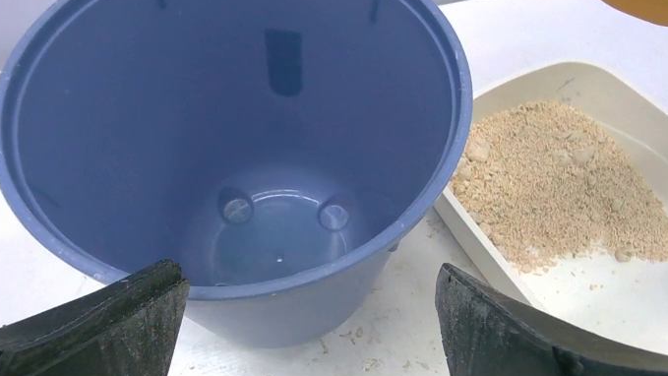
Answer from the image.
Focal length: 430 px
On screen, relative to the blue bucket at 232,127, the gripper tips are lower.
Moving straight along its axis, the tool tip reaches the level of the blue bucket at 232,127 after 250 mm.
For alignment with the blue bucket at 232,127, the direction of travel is left.
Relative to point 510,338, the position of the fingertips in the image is higher.
